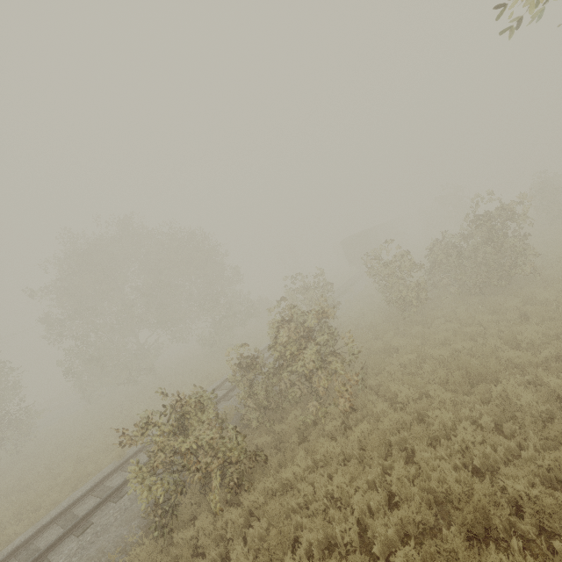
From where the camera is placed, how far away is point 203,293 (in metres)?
30.7

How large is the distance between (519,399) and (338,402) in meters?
4.54

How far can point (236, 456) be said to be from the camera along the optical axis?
714 centimetres

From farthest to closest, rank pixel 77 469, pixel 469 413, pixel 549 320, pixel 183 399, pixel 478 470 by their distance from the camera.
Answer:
pixel 77 469 → pixel 549 320 → pixel 183 399 → pixel 469 413 → pixel 478 470

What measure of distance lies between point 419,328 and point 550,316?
14.3 ft

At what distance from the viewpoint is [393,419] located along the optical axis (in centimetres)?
745

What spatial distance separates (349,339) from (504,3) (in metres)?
8.36

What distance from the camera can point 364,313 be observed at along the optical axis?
18.7 metres

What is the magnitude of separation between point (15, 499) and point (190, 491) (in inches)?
465

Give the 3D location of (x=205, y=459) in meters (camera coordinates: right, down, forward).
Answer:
(-1.88, 4.47, 7.03)

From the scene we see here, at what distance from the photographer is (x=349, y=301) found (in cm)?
2305

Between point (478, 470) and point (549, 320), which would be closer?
point (478, 470)

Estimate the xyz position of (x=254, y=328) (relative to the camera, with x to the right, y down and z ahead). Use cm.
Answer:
(-290, 518, 3042)

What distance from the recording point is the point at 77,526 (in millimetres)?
8125

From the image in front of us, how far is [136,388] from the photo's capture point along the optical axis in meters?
25.6

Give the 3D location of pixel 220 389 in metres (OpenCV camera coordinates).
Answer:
(-3.14, 5.67, 14.69)

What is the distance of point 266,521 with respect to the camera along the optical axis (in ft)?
20.3

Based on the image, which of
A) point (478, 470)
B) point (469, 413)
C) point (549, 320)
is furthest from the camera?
point (549, 320)

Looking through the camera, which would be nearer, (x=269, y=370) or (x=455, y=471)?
(x=455, y=471)

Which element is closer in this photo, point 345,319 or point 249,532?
point 249,532

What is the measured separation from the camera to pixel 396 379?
979 centimetres

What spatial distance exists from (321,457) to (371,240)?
33.9 metres
